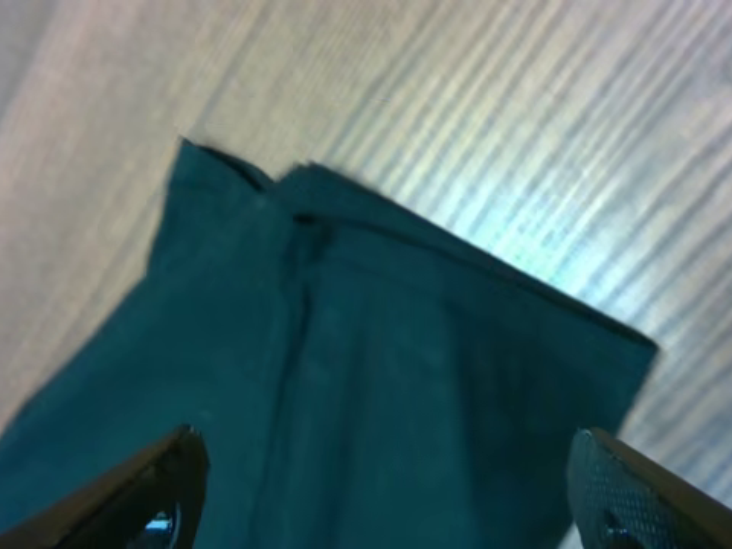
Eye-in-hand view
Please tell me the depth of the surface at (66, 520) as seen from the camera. ~61 mm.
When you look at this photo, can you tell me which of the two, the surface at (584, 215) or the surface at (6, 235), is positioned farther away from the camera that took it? The surface at (6, 235).
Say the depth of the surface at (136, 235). ~296 mm.
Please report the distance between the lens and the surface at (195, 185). ~274 mm.
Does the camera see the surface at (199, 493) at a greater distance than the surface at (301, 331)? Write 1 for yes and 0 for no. 0
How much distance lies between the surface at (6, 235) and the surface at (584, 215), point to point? ~377 mm.
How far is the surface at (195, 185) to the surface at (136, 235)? ~54 mm.
